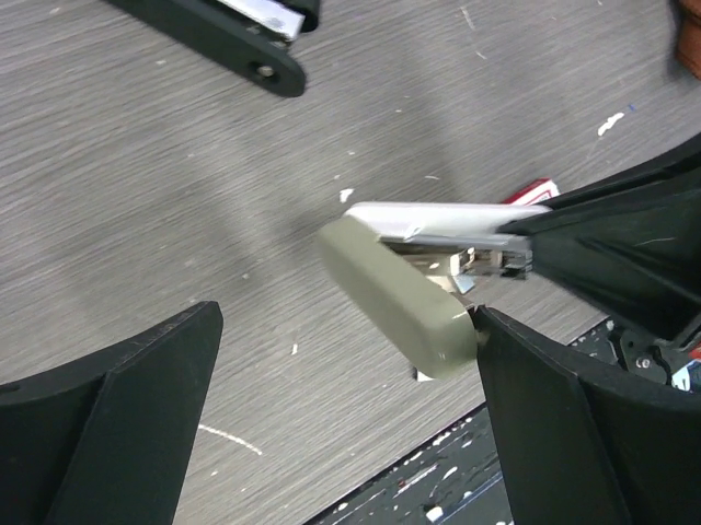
[request] the camera and point (654, 130) less than 90 cm apart? Yes or no?
[reply] Yes
[request] Point (586, 480) is less than 10 cm from camera, true? Yes or no?
[reply] Yes
[request] Let me know the depth of point (153, 136). Measure in centimetres. Just the number.
[reply] 24.3
[request] Quick one: depth of point (125, 365) (centimetres)? Just the number.
[reply] 8.8
[request] Compute the depth of point (167, 291) in camera coordinates. Measure in centimetres. Just the number.
[reply] 25.3
[request] Camera-wise, point (254, 284) or point (560, 31), which is closer?
[reply] point (254, 284)
